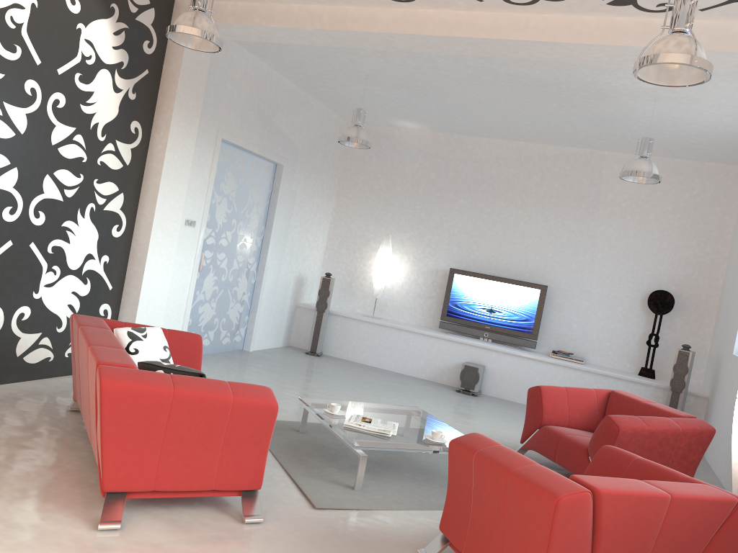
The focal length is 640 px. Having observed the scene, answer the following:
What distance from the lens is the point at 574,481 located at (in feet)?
8.78

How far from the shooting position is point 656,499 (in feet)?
8.71

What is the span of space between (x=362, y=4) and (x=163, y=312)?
3.41 m

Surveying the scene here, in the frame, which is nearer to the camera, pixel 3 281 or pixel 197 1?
pixel 197 1

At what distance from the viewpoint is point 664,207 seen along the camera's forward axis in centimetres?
835

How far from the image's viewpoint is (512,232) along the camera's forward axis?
29.5 ft

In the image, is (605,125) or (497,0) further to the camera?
(605,125)

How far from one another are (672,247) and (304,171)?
498 centimetres

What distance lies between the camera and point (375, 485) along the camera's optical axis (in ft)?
13.8

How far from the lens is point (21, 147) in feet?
15.4

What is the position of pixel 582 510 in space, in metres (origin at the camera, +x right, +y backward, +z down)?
(0.85, -2.54, 0.93)

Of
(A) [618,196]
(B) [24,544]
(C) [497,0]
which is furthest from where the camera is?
(A) [618,196]

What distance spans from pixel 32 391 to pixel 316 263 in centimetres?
532

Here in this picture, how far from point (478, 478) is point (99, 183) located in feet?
13.5

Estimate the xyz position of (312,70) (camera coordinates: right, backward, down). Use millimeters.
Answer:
(-653, -7382, -2385)

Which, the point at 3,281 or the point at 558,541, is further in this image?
the point at 3,281

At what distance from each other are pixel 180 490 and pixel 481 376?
5.53 meters

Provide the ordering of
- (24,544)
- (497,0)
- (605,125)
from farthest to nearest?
(605,125), (497,0), (24,544)

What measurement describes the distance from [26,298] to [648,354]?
7036mm

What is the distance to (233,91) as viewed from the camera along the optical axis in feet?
22.9

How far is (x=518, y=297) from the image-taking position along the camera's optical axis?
343 inches

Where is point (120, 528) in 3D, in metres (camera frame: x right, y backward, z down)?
(-1.18, -3.03, 1.19)

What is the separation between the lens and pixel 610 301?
8529 millimetres
